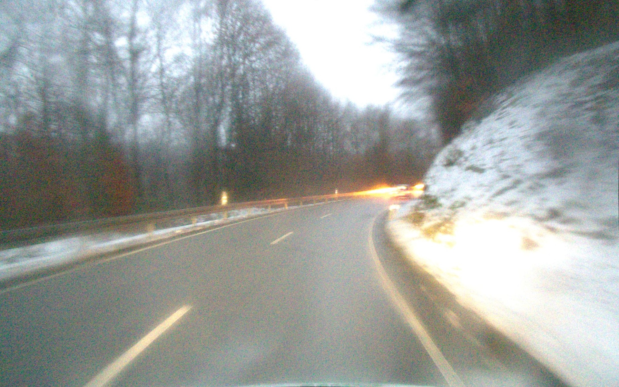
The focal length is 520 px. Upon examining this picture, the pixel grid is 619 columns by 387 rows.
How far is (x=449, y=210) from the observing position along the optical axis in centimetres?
1272

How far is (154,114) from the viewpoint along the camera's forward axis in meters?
31.4

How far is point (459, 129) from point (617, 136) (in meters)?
8.08

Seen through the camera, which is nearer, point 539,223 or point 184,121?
point 539,223

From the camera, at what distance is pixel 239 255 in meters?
12.2

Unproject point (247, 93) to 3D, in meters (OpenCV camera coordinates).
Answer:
(-4.51, -6.17, 34.86)

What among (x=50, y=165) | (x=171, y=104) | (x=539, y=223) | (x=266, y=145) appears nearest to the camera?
(x=539, y=223)

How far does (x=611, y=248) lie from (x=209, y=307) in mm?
6535

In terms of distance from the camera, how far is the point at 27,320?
19.6ft

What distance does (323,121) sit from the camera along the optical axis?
43.4m

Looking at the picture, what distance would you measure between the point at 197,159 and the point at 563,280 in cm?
2806

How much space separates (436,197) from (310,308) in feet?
30.2

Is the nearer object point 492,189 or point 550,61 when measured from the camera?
point 492,189

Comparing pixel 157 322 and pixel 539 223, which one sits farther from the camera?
pixel 539 223

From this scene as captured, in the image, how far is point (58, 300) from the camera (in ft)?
22.5

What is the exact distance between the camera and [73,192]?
1885 cm

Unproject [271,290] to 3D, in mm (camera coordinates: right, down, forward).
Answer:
(-663, 1474, 8022)

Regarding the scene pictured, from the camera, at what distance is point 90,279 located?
341 inches

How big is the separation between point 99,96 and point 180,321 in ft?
58.5

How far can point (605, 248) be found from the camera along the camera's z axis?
8.67m

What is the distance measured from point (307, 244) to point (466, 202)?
15.7ft

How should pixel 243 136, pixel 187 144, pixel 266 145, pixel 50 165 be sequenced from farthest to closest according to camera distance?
pixel 266 145
pixel 243 136
pixel 187 144
pixel 50 165

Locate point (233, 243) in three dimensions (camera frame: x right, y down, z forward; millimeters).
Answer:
(-2239, 1412, 14441)
